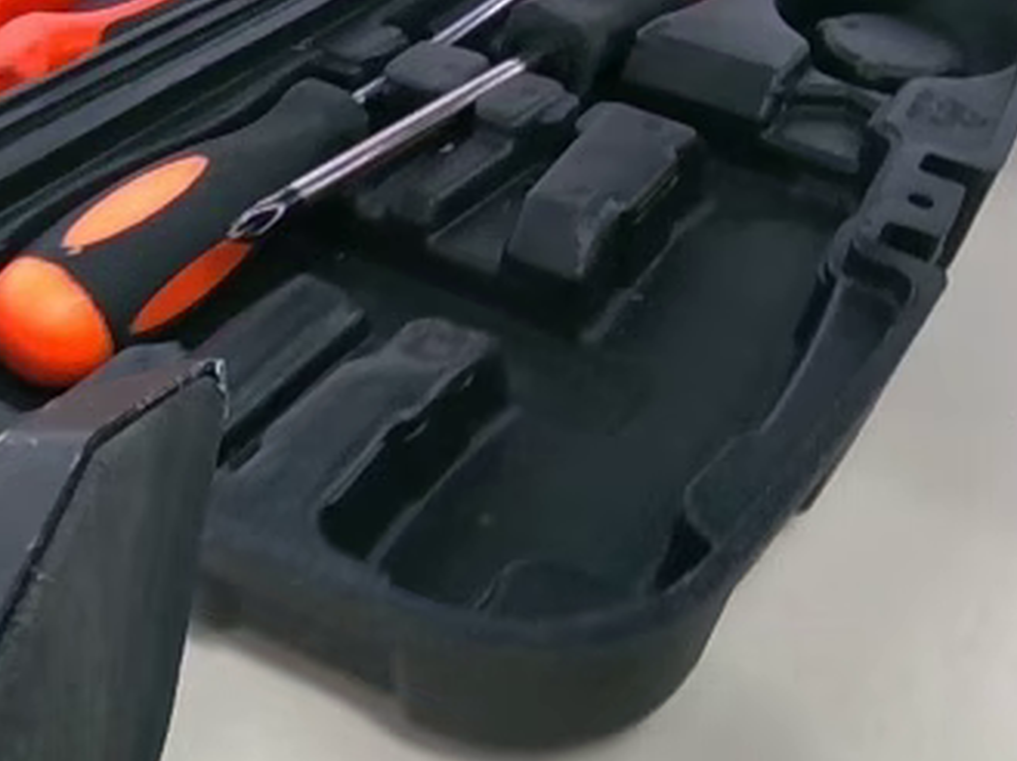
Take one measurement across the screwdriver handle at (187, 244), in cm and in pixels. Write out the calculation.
Actual size ≈ 2.3 cm
Edges: (139, 174), (216, 286)
Apparent size = √((216 − 139)² + (286 − 174)²) = 136 px
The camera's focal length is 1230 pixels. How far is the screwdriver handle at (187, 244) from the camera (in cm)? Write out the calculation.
Distance = focal length × actual size ÷ apparent size = 1230 × 2.3 ÷ 136 = 20.8 cm
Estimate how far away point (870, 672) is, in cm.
16.7
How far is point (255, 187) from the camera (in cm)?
21.5
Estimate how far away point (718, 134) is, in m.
0.261
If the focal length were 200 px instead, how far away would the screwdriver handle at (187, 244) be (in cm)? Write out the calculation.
Distance = focal length × actual size ÷ apparent size = 200 × 2.3 ÷ 136 = 3.4 cm
